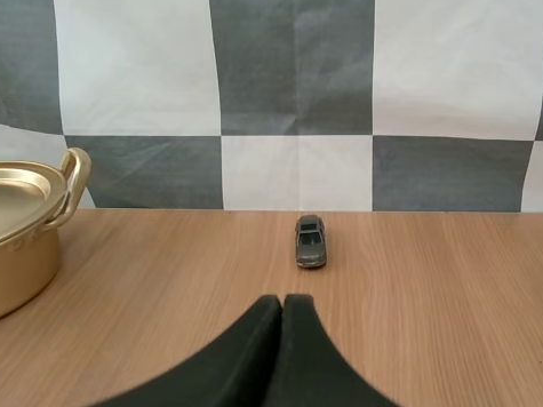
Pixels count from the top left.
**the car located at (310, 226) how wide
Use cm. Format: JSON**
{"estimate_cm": 2.5}

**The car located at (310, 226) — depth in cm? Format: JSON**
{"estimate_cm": 39.5}

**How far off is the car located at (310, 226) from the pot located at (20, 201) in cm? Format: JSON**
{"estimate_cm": 23.9}

